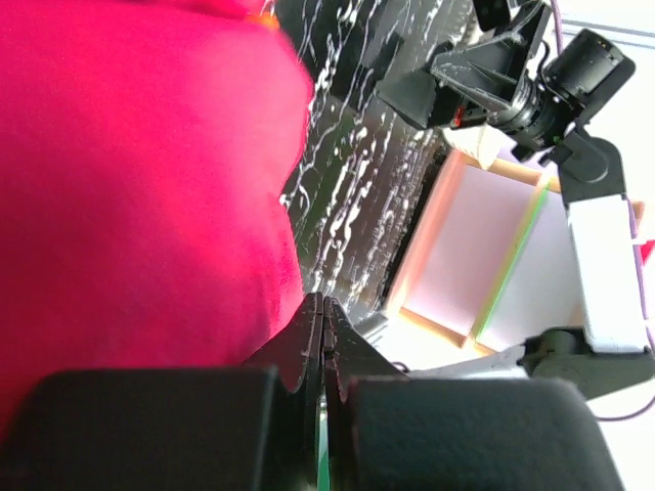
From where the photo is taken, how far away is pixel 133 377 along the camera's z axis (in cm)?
3.4

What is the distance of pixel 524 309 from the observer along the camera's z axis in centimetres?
79.6

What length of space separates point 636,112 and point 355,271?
65.8cm

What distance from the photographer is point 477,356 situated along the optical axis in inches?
32.44

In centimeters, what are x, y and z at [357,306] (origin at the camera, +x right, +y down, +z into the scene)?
(5.0, 9.9, 69.6)

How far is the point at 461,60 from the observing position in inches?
13.17

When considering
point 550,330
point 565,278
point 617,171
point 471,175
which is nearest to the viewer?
point 617,171

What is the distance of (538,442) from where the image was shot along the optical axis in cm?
3.1

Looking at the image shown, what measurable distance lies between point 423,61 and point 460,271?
0.480 meters

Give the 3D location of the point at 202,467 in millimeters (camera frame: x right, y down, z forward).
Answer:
(-9, 16, 29)

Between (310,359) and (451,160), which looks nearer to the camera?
(310,359)

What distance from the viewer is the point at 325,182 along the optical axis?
0.406 m

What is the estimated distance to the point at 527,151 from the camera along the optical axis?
457 millimetres

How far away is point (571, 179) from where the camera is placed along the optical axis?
0.422m

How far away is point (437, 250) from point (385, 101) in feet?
1.685

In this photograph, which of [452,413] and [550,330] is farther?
[550,330]

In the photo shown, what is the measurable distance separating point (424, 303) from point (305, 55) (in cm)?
68.7
